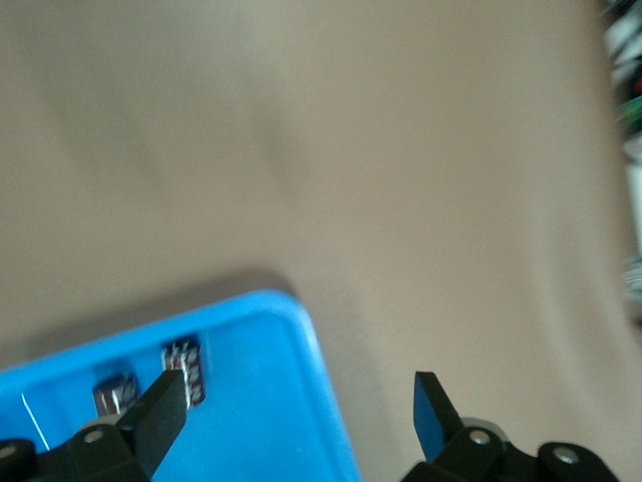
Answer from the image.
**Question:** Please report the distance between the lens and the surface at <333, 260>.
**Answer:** 31.8 cm

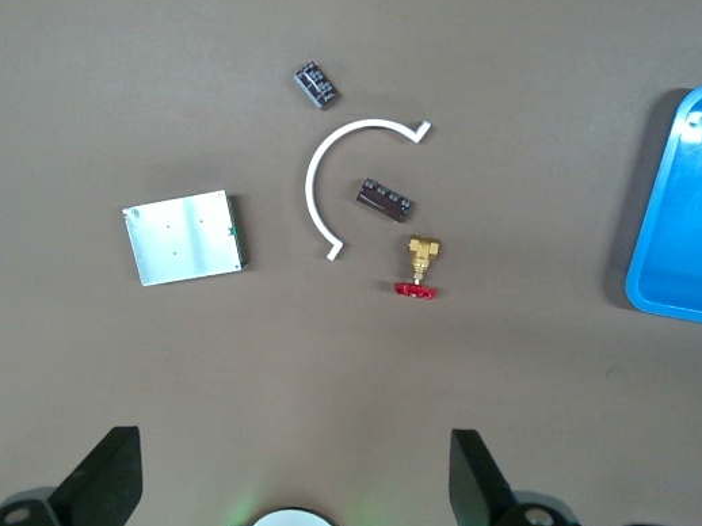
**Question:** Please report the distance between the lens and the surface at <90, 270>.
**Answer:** 67.6 cm

